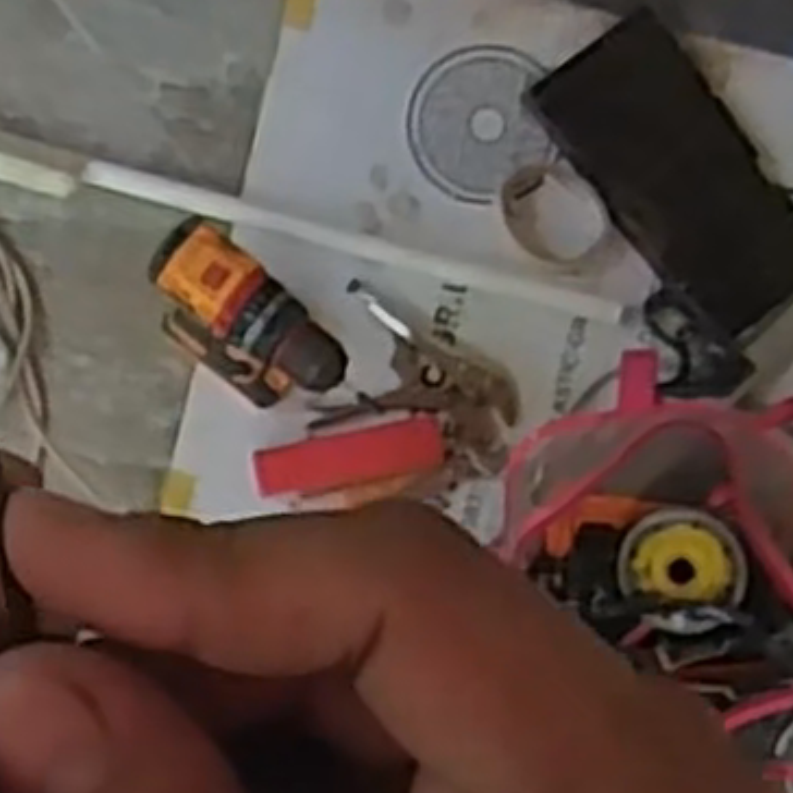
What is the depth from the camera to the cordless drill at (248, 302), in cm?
117.8
